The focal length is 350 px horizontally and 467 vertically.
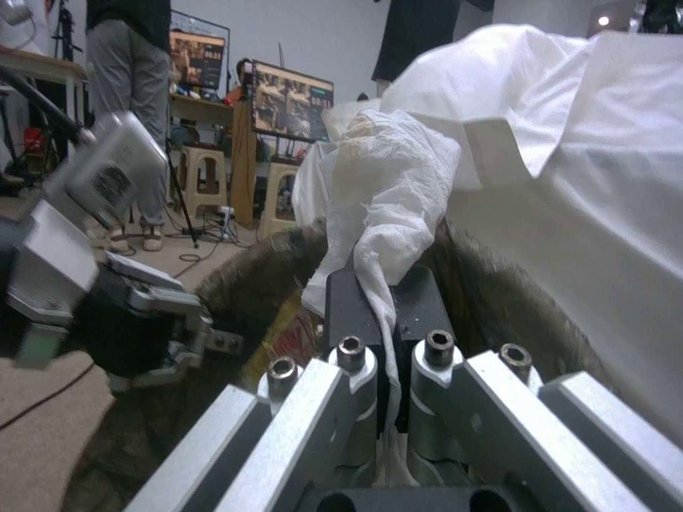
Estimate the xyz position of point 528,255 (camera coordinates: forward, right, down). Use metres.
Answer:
(0.369, 0.199, 0.000)

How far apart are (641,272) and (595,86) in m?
0.203

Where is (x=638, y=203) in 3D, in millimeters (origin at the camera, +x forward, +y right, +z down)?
(295, 256, -34)

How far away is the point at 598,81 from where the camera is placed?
406 mm

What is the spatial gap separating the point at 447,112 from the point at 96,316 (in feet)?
1.182

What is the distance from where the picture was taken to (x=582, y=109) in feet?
1.286

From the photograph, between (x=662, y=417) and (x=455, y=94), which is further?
(x=455, y=94)

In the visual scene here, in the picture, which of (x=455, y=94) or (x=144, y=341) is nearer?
(x=144, y=341)

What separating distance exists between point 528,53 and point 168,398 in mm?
476

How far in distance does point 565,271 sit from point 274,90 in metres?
1.895

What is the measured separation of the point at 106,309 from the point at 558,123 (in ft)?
1.408

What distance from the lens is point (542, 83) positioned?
0.400 metres

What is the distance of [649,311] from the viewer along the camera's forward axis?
11.24 inches

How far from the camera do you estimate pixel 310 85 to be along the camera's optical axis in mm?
2050

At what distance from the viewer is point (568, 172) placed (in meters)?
0.344

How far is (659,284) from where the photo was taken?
27.8 centimetres

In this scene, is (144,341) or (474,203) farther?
(474,203)

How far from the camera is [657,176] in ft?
0.942

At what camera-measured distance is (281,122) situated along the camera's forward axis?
199.5 cm

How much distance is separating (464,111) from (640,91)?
209 millimetres

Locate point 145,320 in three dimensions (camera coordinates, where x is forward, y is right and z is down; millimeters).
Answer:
(224, -129, 32)
